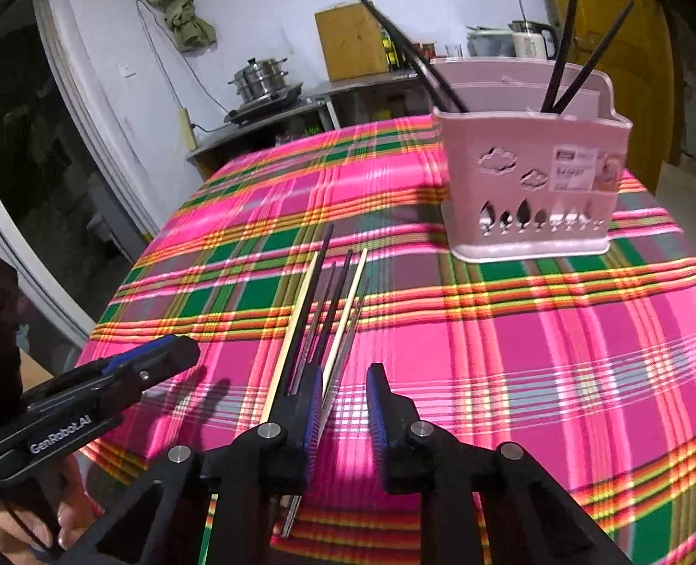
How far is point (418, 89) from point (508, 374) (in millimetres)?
1536

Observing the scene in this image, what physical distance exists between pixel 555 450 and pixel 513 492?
0.306ft

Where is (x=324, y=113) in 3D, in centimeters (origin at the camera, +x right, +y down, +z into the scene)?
(-9.7, -71.4, 109.8)

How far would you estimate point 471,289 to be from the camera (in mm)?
190

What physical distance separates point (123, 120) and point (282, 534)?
143.6 centimetres

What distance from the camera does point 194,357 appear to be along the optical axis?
160mm

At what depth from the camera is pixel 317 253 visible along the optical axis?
265 millimetres

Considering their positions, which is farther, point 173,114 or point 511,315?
point 173,114

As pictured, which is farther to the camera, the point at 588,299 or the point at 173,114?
the point at 173,114

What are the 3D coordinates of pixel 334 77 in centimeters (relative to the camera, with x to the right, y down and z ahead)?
(-6.7, -110.2, 130.2)

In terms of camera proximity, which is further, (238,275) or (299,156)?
(299,156)

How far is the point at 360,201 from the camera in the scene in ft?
1.017

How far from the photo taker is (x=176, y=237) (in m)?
0.404

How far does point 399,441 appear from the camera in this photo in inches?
2.88

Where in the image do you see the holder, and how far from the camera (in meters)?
[530, 194], 0.164 meters

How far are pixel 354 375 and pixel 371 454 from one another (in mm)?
50

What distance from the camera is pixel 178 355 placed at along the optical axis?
15.0 cm

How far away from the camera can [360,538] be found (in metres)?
0.102
